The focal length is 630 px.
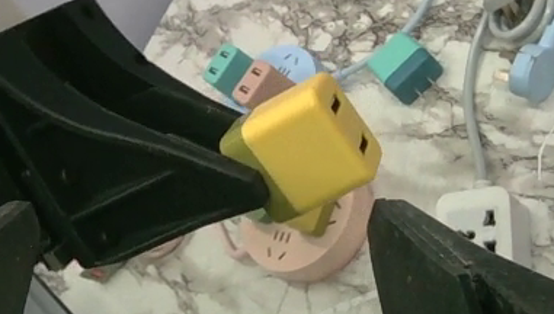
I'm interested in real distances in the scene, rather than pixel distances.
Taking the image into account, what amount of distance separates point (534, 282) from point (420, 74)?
1.345 ft

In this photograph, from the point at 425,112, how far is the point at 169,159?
311 millimetres

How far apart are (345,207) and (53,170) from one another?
0.27m

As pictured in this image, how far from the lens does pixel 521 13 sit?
1.469ft

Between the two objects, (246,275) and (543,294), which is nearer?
(543,294)

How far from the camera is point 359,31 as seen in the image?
0.58 m

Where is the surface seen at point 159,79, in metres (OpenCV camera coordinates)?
(-0.051, -0.033, 0.267)

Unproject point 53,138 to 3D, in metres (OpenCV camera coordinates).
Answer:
(-0.086, -0.007, 0.236)

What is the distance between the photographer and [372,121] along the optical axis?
52.5cm

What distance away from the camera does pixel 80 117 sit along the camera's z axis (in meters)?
0.23

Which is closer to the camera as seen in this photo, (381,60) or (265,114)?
(265,114)

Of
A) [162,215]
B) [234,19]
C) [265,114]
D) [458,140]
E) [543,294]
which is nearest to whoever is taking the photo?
[543,294]

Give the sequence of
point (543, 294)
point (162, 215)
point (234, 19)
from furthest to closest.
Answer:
point (234, 19) > point (162, 215) > point (543, 294)

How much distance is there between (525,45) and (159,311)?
387 mm

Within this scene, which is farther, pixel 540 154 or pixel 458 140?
pixel 458 140

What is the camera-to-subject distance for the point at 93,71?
10.52 inches

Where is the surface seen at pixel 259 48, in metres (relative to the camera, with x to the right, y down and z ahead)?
(-0.020, -0.114, 0.659)

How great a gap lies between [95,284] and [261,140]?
50.4 centimetres

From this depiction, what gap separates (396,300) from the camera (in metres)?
0.13

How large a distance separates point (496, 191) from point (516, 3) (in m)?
0.14

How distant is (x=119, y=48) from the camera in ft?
0.88

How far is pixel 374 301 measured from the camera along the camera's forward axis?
1.499ft

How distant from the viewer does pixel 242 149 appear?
227 millimetres
